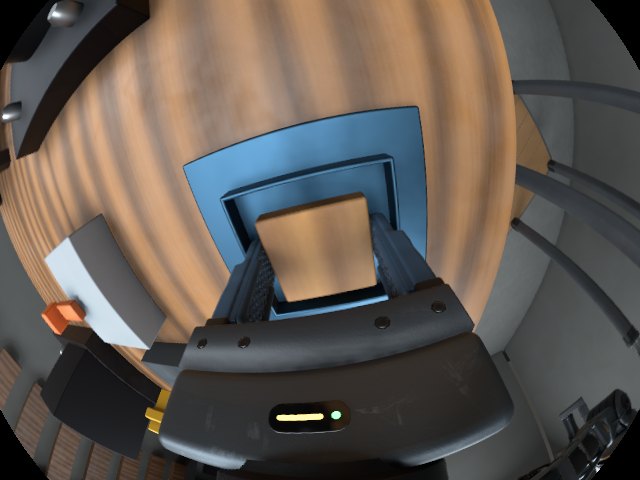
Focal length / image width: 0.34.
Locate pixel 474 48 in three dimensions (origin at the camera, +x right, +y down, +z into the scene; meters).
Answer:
(0.110, -0.137, 0.083)

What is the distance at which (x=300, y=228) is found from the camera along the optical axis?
132 mm

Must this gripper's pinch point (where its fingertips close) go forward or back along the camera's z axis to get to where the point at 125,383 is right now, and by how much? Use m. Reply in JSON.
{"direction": "forward", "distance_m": 0.108}

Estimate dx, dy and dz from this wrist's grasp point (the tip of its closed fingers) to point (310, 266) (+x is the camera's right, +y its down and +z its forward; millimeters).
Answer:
(-6, 16, -7)

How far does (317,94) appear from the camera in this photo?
109mm

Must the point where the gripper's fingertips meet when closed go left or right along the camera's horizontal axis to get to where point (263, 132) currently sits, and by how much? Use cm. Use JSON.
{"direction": "left", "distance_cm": 3.4}

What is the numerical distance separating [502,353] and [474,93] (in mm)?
3167

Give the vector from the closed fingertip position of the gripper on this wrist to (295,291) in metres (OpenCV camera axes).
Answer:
(-0.018, 0.036, 0.003)

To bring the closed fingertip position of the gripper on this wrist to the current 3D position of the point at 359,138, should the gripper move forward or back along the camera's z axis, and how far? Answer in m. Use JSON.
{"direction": "back", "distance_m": 0.034}

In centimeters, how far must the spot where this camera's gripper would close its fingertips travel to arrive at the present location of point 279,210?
3.7

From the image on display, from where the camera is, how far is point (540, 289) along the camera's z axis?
127.7cm

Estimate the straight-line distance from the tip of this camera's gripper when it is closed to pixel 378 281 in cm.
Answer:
6.1

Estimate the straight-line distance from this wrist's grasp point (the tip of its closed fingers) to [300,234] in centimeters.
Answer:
2.3

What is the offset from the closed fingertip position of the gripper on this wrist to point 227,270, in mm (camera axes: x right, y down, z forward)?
(-76, 23, 15)

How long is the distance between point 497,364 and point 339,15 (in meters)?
3.163

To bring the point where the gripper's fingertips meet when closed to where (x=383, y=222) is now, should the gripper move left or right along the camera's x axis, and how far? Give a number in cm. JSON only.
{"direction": "right", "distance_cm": 3.9}

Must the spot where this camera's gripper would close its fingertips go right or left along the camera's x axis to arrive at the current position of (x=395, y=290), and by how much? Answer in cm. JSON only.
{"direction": "right", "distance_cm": 3.6}

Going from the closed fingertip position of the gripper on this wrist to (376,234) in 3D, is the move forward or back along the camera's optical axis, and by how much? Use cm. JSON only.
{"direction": "back", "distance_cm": 3.3}

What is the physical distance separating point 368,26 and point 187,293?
0.261m

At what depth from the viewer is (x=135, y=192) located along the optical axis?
131mm
